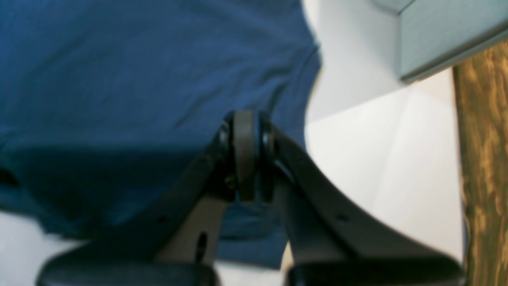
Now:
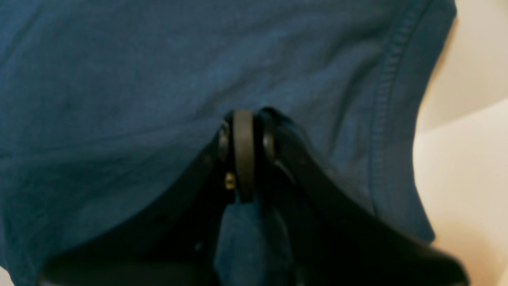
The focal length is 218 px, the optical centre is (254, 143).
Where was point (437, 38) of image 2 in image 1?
[317, 71]
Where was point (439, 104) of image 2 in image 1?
[322, 104]
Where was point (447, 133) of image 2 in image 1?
[327, 119]
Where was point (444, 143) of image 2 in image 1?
[326, 124]
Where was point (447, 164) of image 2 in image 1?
[328, 135]
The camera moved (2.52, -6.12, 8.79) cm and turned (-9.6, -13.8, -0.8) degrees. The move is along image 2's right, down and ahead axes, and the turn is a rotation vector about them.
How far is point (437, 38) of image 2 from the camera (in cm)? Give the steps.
Same point in image 1: (317, 71)
Lens distortion: small
With the camera's turn undone = (317, 71) rotated by (9.6, 13.8, 0.8) degrees = (389, 18)
Shift in x = 389 - 437 = -48 px
Pixels from centre = 389 - 254 = 135 px
Depth = (focal length * move right - pixels from centre * move ahead) / shift = (218 * 2.52 - 135 * 8.79) / (-48) = (549.36 - 1186.65) / (-48) = -637.29 / (-48) = 13.3 cm
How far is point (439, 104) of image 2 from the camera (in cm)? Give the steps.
Same point in image 1: (322, 104)
Lens distortion: small
With the camera's turn undone = (322, 104) rotated by (9.6, 13.8, 0.8) degrees = (392, 59)
Shift in x = 392 - 439 = -47 px
Pixels from centre = 392 - 254 = 138 px
Depth = (focal length * move right - pixels from centre * move ahead) / shift = (218 * 2.52 - 138 * 8.79) / (-47) = (549.36 - 1213.02) / (-47) = -663.66 / (-47) = 14.1 cm
